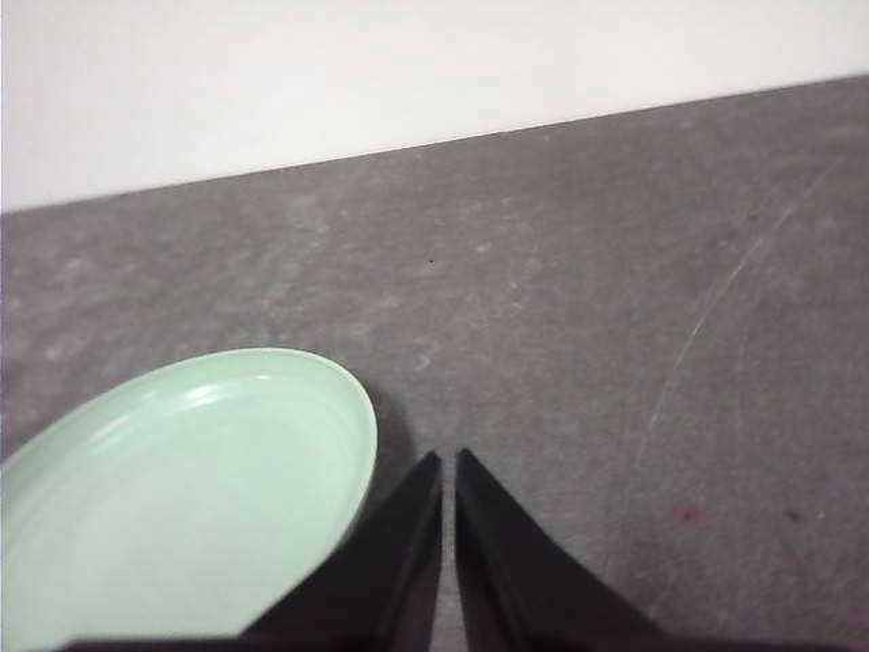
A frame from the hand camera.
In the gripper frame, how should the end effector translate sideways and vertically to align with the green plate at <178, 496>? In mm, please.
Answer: 129 mm left, 113 mm down
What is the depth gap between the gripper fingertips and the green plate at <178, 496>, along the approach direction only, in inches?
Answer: 5.6 in
